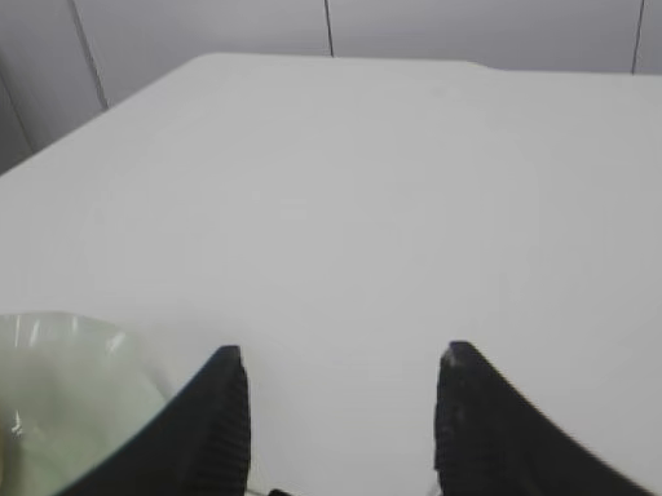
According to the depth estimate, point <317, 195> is 56.7 centimeters from the camera.
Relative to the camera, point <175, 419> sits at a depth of 9.0 centimeters.
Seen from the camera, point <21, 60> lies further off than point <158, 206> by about 69.0 centimeters.
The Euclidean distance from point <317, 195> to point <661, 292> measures 28.6 centimeters.
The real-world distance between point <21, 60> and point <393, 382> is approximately 120.6 centimeters.
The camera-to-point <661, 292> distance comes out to 40.7 centimeters.
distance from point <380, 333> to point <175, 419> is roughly 33.0 centimeters
